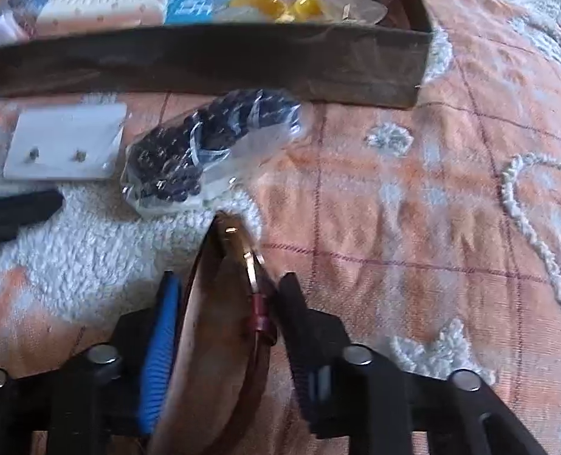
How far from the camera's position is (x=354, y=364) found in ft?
0.26

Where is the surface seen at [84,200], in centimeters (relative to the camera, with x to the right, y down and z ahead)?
(-8.5, -1.1, 14.6)

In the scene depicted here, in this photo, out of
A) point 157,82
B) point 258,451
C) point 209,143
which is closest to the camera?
point 258,451

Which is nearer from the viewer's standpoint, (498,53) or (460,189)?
(460,189)

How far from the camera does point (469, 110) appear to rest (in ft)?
0.51

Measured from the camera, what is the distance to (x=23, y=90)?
0.17 metres

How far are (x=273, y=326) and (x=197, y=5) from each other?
0.700ft

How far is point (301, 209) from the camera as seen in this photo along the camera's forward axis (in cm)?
14.1

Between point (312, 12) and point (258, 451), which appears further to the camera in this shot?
point (312, 12)

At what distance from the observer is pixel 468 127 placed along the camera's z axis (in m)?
0.15

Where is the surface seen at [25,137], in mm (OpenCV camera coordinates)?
(-127, -43, 151)

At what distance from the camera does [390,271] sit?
0.411ft

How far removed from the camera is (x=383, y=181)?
0.14m

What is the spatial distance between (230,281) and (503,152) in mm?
129

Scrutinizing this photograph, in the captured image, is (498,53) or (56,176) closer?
(56,176)

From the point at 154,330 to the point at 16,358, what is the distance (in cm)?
7.2

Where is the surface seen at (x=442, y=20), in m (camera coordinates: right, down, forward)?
(0.111, -0.130, 0.201)

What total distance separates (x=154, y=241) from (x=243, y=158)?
1.84 inches

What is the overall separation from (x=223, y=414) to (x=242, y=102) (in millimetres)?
110

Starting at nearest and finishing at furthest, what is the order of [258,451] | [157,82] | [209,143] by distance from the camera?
[258,451] < [209,143] < [157,82]

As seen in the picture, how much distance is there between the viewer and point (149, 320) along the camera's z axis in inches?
3.60

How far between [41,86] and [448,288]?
0.22m

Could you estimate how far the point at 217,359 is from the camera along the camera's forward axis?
113 millimetres
